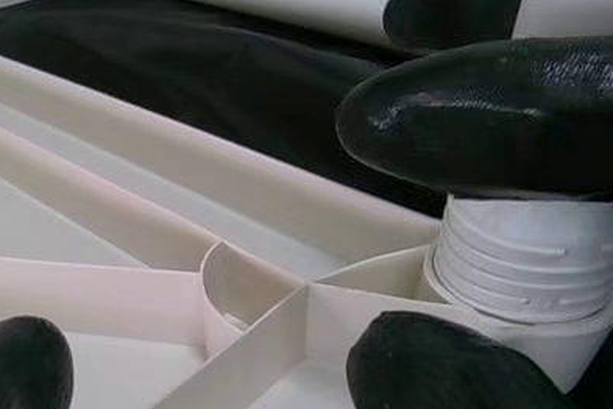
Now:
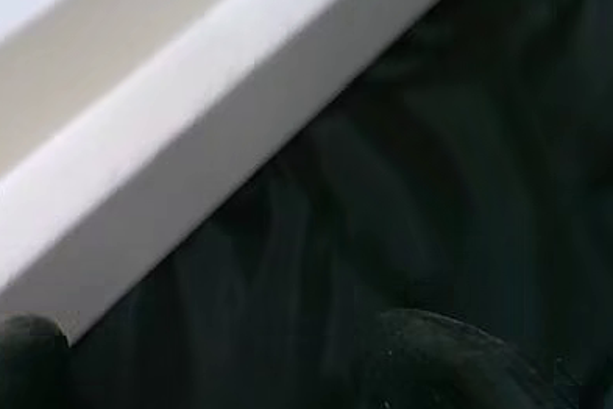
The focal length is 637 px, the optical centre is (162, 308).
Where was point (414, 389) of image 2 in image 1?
on the gripper
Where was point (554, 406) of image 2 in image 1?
on the gripper
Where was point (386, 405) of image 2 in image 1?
on the gripper
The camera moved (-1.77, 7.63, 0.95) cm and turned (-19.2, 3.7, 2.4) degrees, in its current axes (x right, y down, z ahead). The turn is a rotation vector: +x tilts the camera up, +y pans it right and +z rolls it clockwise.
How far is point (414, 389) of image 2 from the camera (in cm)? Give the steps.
Same point in image 1: it moves with the camera, so can't triangulate
Depth by eye ≈ 8.1 cm
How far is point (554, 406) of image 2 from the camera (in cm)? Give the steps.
Same point in image 1: it moves with the camera, so can't triangulate
Depth by eye ≈ 6.5 cm
